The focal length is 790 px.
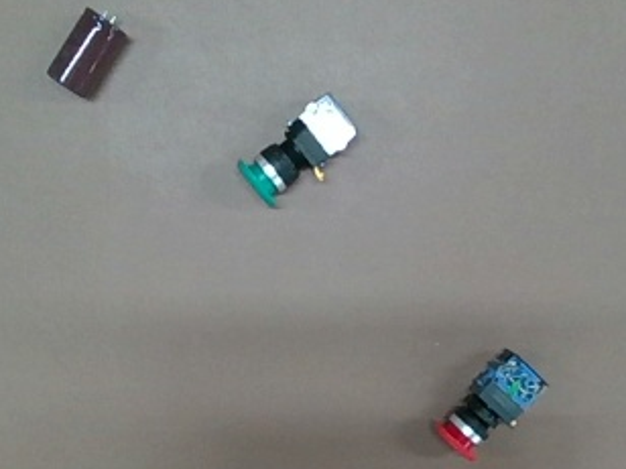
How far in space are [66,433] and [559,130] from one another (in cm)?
41.3

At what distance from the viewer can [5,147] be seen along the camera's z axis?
54.9 cm

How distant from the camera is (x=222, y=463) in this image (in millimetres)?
567

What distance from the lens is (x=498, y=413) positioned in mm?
540

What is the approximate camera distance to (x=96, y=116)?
1.798 feet

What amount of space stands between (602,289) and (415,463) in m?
0.185

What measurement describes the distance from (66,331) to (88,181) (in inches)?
4.26

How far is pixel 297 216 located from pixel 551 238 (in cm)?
18.0

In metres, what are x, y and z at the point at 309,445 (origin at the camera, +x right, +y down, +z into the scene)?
(-0.002, 0.156, 0.566)

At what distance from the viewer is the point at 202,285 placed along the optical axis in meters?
0.557

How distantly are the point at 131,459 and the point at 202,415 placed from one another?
63 mm

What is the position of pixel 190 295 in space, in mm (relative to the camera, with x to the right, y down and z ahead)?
(-87, 44, 558)

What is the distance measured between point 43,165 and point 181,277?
122 millimetres

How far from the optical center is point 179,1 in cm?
54.3

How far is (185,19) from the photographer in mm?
544

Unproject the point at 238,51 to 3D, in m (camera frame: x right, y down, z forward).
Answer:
(-0.050, -0.122, 0.546)

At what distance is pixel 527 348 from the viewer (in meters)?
0.563

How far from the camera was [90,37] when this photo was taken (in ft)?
1.709
